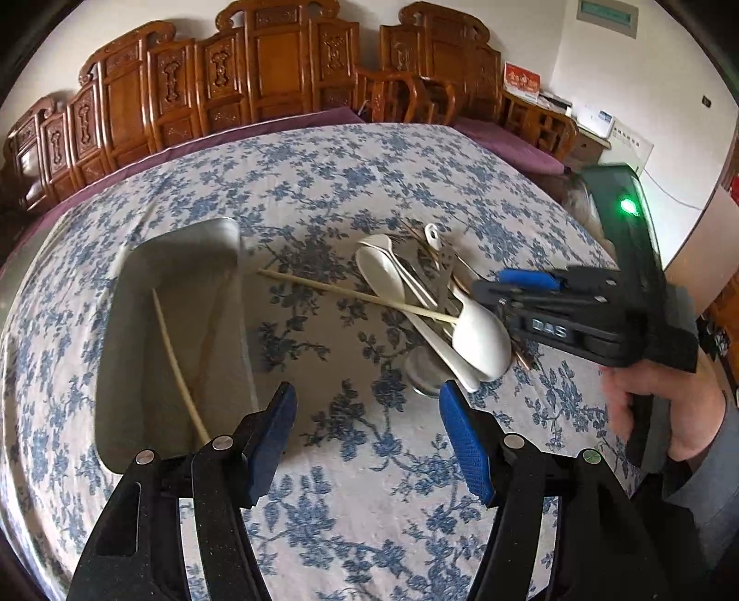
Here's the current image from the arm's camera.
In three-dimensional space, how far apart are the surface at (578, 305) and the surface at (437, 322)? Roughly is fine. 12 cm
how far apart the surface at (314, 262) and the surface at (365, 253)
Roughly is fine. 5 cm
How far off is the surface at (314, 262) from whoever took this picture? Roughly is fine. 27 cm
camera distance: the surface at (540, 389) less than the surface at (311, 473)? Nope
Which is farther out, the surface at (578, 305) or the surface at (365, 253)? The surface at (365, 253)
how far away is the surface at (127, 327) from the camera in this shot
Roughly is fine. 17 cm
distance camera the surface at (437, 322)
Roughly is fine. 24 cm
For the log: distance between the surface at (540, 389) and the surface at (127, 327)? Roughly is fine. 36 cm
